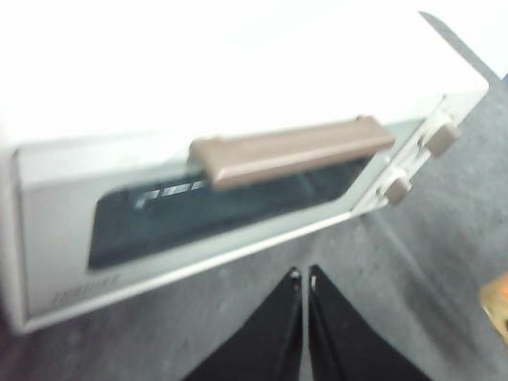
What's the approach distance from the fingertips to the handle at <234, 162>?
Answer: 90 mm
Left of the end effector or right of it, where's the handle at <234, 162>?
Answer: Left
